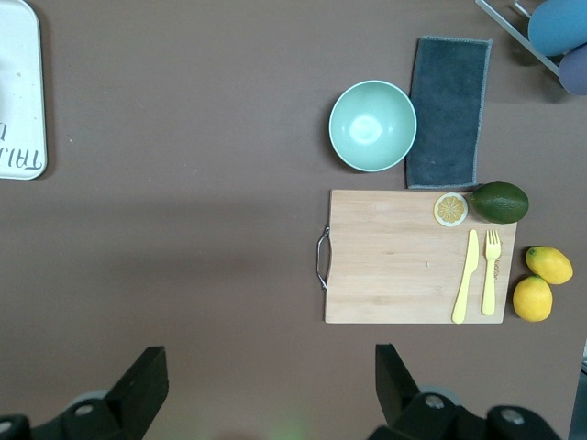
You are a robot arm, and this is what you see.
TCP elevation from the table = 17.3 inches
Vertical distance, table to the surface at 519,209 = 2.8 inches
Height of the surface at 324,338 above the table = 0.0 inches
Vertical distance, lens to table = 23.3 inches
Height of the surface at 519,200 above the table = 2.8 inches
